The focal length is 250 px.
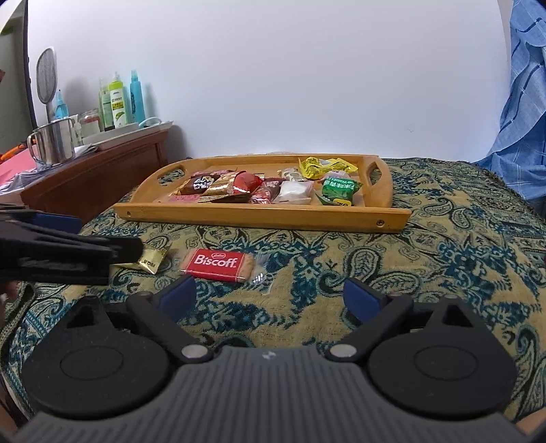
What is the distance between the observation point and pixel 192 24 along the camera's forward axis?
0.563m

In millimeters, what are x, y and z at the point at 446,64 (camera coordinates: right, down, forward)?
(459, -399, 453)

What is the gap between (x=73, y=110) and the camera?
796mm

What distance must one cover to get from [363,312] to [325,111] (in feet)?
1.976

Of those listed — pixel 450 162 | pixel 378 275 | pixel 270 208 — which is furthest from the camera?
pixel 450 162

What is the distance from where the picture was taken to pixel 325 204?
27.1cm

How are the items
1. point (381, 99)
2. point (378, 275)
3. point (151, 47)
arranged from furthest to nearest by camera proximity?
point (151, 47) → point (381, 99) → point (378, 275)

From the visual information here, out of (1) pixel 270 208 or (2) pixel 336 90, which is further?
(2) pixel 336 90

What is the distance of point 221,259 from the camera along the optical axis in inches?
8.57

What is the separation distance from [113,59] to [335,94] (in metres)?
0.779

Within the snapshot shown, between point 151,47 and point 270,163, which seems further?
point 151,47

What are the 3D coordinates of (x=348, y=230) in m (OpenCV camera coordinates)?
(0.078, 0.014, 0.248)

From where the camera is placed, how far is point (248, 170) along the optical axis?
1.521 feet

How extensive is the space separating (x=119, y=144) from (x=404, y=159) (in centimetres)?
66.5

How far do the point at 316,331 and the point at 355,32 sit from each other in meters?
0.660

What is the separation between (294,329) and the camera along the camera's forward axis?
0.156 meters

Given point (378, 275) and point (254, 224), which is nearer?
point (378, 275)

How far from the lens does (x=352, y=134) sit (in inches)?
24.27

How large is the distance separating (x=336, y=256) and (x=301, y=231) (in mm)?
55

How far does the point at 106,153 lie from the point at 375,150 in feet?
2.136

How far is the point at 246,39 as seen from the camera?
22.11 inches

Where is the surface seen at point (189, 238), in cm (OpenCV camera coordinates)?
(-8.8, 2.3, 26.8)

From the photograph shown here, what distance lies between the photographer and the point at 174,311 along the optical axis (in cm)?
9.9
